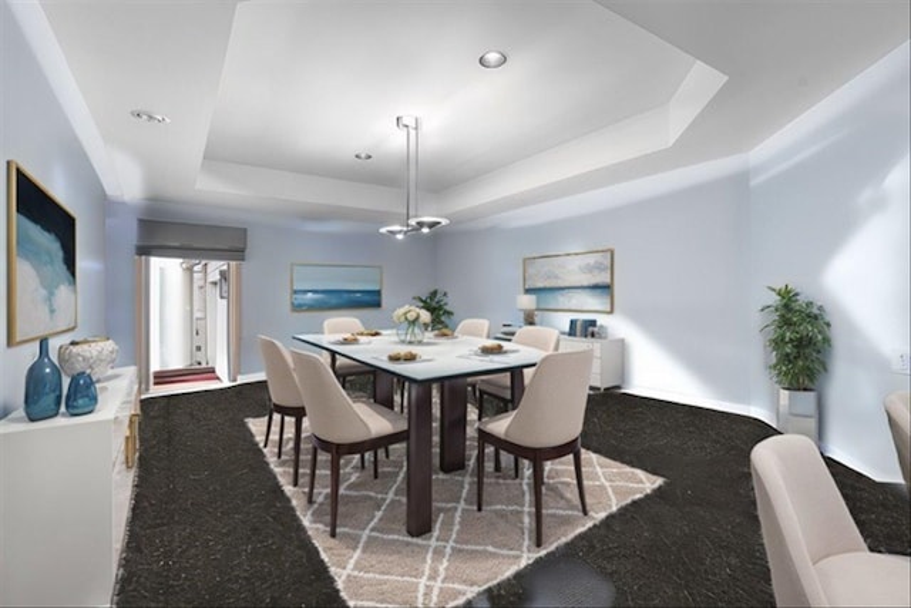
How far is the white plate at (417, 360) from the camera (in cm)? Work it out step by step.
Opposite edges: (382, 360), (434, 359)
True size ≈ 29.8 cm
Size in pixels = √((434 - 382)² + (360 - 359)²) = 52 px
Focal length ≈ 410 px
Depth = focal length × true size / size in pixels = 410 × 29.8 / 52 = 235.0 cm
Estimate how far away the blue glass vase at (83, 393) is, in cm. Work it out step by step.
Opposite edges: (81, 371), (81, 416)
True size ≈ 17.3 cm
Size in pixels = 416 - 371 = 45 px
Depth = focal length × true size / size in pixels = 410 × 17.3 / 45 = 157.6 cm
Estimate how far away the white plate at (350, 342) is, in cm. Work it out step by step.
Opposite edges: (328, 341), (371, 341)
True size ≈ 33.0 cm
Size in pixels = 371 - 328 = 43 px
Depth = focal length × true size / size in pixels = 410 × 33.0 / 43 = 314.7 cm
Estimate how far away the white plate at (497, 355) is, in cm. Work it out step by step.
Opposite edges: (470, 354), (518, 353)
True size ≈ 31.0 cm
Size in pixels = √((518 - 470)² + (354 - 353)²) = 48 px
Depth = focal length × true size / size in pixels = 410 × 31.0 / 48 = 264.8 cm
